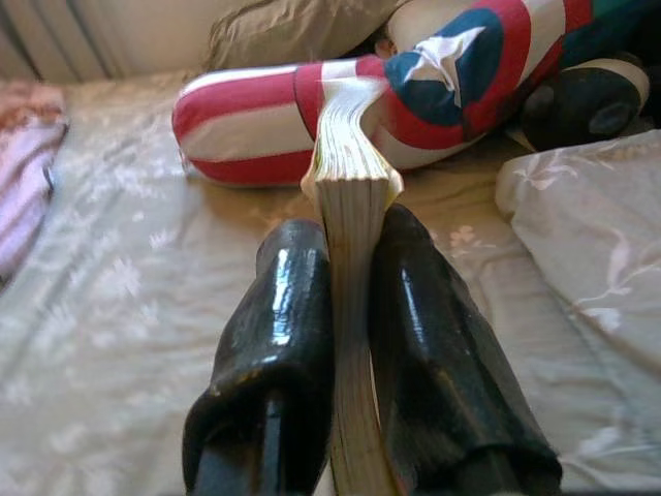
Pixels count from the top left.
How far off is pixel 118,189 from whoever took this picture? Close to 0.804 m.
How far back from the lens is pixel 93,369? Its depth is about 0.507 m.
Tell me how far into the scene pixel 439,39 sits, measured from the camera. Its depth is about 0.697 m.
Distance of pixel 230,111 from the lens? Somewhere near 0.666 m.
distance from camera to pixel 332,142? About 0.086 m.
